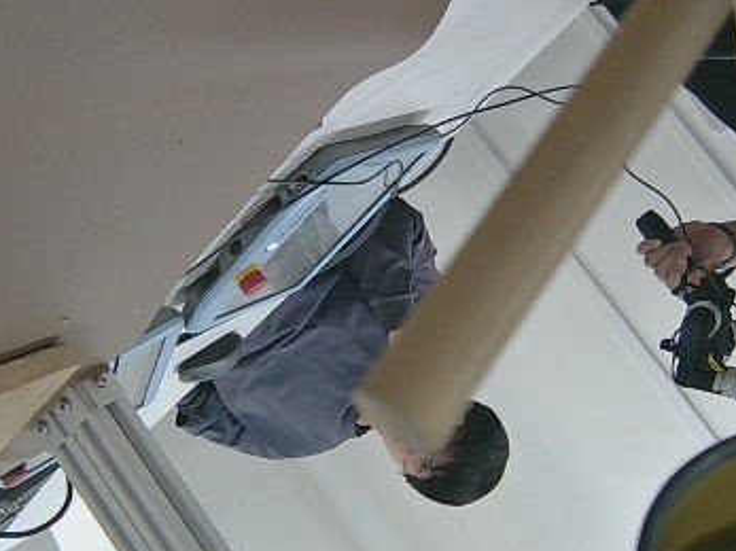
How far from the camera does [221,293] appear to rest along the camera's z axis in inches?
40.38

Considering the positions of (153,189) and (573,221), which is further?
(153,189)

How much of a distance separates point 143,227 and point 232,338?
970 mm

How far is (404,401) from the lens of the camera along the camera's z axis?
0.089m

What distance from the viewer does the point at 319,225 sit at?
1064 millimetres

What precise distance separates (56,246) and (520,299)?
0.367 m

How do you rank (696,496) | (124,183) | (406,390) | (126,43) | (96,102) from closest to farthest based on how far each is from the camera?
(406,390) → (696,496) → (126,43) → (96,102) → (124,183)

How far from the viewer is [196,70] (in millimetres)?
370

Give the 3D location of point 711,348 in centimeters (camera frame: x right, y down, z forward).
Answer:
(38.9, 8.3, 111.4)

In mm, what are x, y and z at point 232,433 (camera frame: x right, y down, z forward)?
(-261, 304, 1894)

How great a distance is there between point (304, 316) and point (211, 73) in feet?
4.476

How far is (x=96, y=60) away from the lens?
31.6 centimetres

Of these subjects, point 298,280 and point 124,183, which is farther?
point 298,280

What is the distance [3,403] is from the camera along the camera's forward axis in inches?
20.42

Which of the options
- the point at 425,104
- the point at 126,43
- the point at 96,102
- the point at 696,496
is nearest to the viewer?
the point at 696,496

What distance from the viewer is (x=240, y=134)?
45.6 centimetres

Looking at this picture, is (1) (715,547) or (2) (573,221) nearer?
(2) (573,221)

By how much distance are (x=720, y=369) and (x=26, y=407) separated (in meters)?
0.806

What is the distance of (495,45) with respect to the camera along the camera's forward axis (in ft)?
3.334

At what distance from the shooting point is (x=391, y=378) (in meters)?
0.091

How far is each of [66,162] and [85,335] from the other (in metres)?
0.227

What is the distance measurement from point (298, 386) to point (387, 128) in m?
0.876

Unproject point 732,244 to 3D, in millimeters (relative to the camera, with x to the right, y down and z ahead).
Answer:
(497, -42, 1345)
